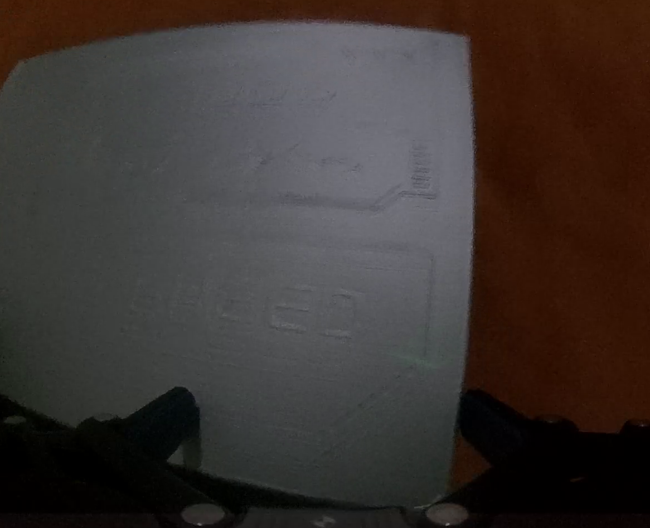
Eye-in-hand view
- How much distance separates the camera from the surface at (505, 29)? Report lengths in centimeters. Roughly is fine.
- The depth of the surface at (505, 29) is 31 centimeters.
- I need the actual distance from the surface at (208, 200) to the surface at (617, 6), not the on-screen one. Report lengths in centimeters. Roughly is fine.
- A straight line from the surface at (208, 200) to the surface at (617, 6) would be 48 centimeters long.
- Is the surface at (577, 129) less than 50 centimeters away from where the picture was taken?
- Yes
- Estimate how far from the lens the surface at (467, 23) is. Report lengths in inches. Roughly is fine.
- From the lens, the surface at (467, 23) is about 12 inches away.
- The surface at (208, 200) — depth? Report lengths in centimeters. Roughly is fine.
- The z-distance from the camera to the surface at (208, 200) is 14 centimeters.
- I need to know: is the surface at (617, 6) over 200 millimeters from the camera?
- Yes
